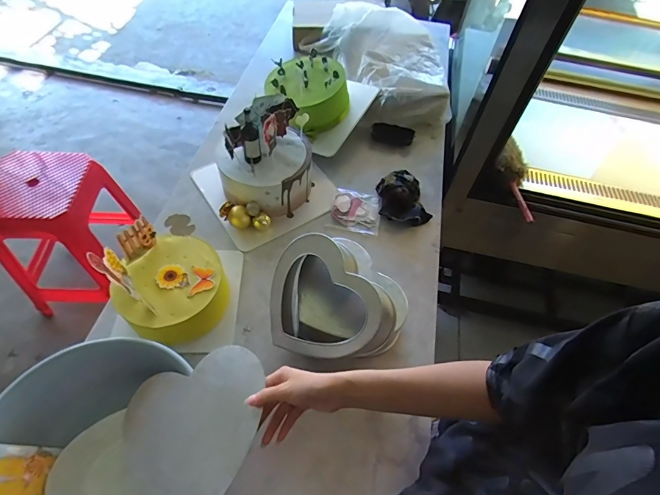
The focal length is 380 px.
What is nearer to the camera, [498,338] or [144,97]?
[498,338]

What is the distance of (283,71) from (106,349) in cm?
70.9

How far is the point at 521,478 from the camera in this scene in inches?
14.26

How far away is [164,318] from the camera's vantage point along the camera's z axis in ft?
1.973

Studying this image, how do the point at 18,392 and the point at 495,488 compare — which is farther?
the point at 18,392

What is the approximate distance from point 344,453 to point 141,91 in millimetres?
2166

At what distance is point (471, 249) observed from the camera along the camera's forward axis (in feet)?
3.599

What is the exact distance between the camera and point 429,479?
1.572 feet

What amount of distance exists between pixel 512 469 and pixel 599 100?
55.49 inches

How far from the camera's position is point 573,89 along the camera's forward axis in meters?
1.348

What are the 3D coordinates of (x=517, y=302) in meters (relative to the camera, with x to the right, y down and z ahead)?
(0.716, 0.211, 1.468)

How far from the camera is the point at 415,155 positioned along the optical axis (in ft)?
3.166

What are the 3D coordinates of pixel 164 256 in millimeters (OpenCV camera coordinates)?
(-288, 15, 668)

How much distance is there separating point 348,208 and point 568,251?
0.625 m

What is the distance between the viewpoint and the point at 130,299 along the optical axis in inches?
23.42

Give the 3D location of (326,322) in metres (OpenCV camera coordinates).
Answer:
(-0.005, 0.120, 0.617)

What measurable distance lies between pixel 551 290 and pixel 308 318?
3.836 feet

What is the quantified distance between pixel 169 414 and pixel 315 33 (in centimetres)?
109.2

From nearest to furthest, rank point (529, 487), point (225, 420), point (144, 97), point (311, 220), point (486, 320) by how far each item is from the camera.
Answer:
point (529, 487) < point (225, 420) < point (311, 220) < point (486, 320) < point (144, 97)

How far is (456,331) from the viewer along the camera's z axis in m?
1.472

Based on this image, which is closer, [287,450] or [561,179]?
[287,450]

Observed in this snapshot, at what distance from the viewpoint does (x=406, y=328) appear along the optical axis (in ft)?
2.257

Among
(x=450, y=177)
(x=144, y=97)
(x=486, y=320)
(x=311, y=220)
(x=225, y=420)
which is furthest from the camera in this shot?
(x=144, y=97)
